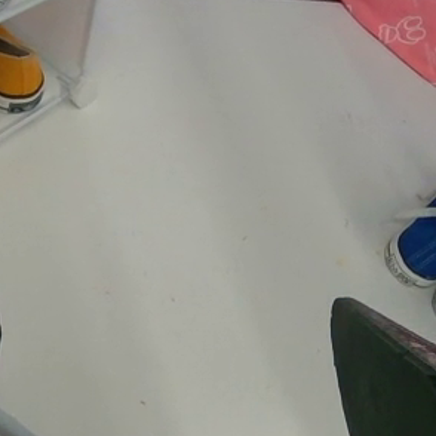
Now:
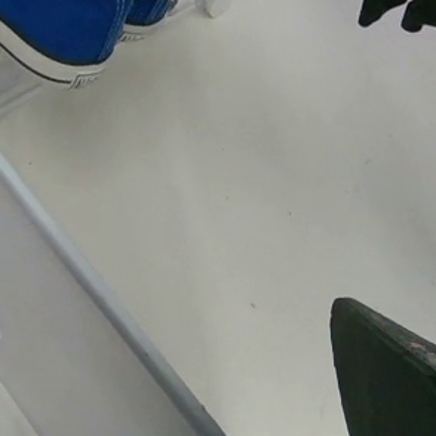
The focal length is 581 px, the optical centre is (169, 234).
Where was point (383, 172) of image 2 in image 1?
[260, 247]
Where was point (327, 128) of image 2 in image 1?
[202, 209]
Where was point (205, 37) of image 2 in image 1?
[74, 129]
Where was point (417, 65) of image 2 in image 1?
[283, 137]
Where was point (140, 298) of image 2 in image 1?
[22, 415]
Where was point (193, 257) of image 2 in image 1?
[76, 361]
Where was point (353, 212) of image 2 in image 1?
[235, 292]
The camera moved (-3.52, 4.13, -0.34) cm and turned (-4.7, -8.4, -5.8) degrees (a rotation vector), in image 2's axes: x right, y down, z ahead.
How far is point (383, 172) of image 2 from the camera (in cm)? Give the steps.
Same point in image 1: (260, 247)
Lens distortion: small
With the camera's turn undone = (260, 247) rotated by (4.7, 8.4, 5.8) degrees = (351, 213)
Shift in y = 213 - 172 = 41 px
Pixels from centre = 213 - 234 = -21 px
Depth = (focal length * move down - pixels from centre * move ahead) / shift = (581 * 4.13 - (-21) * (-0.34)) / 41 = (2399.53 - 7.14) / 41 = 2392.39 / 41 = 58.4 cm
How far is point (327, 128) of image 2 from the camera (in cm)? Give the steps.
Same point in image 1: (202, 209)
Lens distortion: small
With the camera's turn undone = (202, 209) rotated by (4.7, 8.4, 5.8) degrees = (294, 168)
Shift in y = 168 - 128 = 40 px
Pixels from centre = 168 - 234 = -66 px
Depth = (focal length * move down - pixels from centre * move ahead) / shift = (581 * 4.13 - (-66) * (-0.34)) / 40 = (2399.53 - 22.44) / 40 = 2377.09 / 40 = 59.4 cm
